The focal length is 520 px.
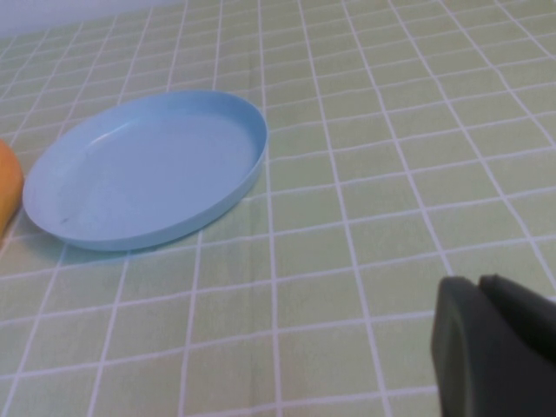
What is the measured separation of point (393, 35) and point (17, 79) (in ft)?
1.305

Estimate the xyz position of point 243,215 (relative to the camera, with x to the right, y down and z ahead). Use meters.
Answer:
(-0.018, 0.001, 0.348)

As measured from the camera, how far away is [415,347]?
26.0cm

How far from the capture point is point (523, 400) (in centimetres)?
6.8

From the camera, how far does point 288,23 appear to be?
576 mm

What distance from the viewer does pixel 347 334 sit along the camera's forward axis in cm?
27.0

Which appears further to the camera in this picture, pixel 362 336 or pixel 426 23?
pixel 426 23

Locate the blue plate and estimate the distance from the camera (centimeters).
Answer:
(148, 164), 40.7 centimeters

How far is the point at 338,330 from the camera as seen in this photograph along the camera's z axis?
0.272 m

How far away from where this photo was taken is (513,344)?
8.5 centimetres

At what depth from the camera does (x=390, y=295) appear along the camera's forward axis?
285mm

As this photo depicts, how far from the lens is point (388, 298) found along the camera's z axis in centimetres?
28.4

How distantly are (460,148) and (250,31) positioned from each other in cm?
29.8

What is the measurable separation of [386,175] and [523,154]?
0.093 meters

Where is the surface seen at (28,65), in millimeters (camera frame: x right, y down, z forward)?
(-272, -167, 592)

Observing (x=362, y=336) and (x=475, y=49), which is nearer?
(x=362, y=336)

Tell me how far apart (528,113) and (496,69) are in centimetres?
7.0

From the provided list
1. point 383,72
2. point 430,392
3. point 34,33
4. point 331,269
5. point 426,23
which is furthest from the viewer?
point 34,33
